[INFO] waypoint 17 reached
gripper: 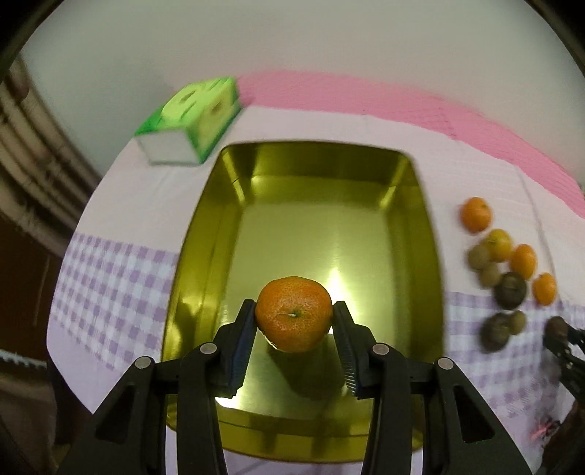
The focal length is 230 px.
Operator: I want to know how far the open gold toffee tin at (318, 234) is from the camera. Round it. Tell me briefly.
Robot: 20 cm.
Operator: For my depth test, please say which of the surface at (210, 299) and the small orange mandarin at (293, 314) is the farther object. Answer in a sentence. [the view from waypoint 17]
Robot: The surface at (210, 299) sits farther back.
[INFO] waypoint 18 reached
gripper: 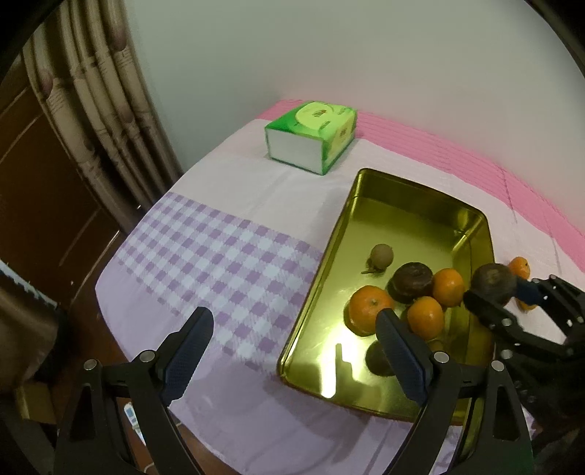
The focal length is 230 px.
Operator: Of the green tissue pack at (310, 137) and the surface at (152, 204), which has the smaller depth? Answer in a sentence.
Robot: The green tissue pack at (310, 137) is closer.
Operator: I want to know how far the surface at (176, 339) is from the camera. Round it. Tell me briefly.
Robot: About 8 cm.
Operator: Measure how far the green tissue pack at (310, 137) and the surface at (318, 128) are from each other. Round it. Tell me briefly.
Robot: Straight line: 2 cm.
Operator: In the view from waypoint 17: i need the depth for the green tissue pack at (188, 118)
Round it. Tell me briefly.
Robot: Depth: 20 cm.
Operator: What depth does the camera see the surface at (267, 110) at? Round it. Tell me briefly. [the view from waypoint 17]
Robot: Roughly 29 cm from the viewpoint.
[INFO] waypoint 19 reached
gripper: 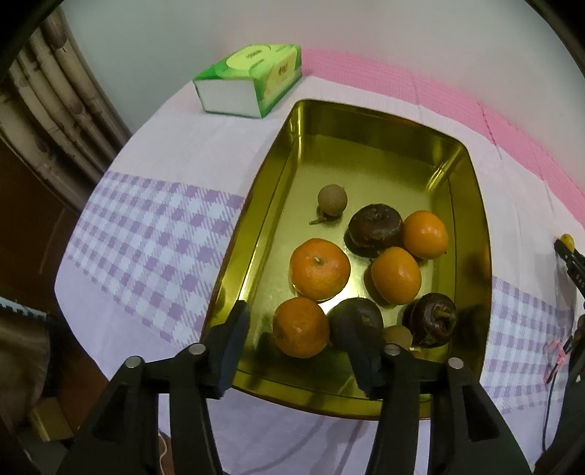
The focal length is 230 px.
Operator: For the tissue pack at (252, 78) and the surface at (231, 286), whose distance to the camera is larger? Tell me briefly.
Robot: Probably the tissue pack at (252, 78).
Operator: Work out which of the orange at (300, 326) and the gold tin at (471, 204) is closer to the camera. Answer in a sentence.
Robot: The closer one is the orange.
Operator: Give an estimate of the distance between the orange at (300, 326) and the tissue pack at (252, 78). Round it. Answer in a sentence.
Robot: My estimate is 24 cm.
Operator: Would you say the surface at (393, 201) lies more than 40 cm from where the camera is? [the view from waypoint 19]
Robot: no
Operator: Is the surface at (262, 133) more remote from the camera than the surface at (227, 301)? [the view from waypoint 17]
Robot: yes
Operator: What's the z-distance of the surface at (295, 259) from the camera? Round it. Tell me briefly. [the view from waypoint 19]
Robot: Roughly 14 cm from the viewpoint.
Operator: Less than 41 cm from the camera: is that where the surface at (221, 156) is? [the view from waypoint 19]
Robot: yes
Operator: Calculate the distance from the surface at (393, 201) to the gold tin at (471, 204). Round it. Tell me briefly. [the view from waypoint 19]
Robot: Around 7 cm.
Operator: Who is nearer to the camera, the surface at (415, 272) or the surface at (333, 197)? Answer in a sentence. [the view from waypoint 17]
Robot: The closer one is the surface at (415, 272).
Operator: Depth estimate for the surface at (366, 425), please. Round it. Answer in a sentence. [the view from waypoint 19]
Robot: I'd say 12 cm.
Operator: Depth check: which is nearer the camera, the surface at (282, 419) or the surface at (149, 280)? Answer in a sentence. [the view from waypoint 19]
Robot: It's the surface at (282, 419).
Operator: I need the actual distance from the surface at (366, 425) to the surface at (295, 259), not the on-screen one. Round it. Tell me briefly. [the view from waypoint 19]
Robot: 14 cm or so.
